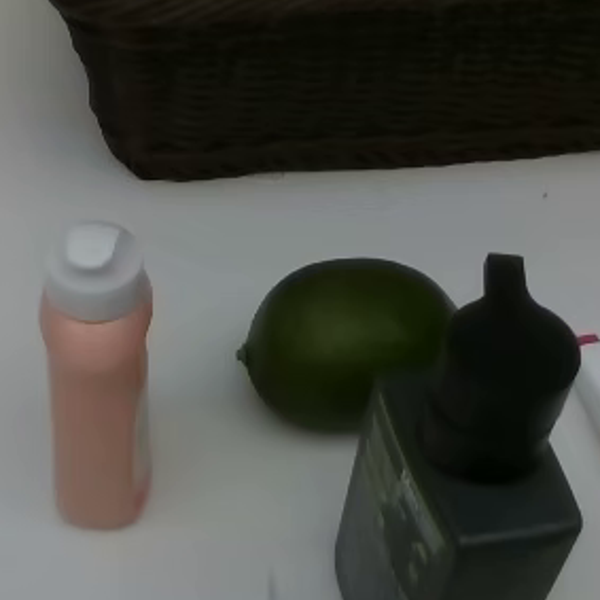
The pink bottle has a width of 2.9 centimeters.
In this image, the depth of the pink bottle is roughly 37.1 centimeters.
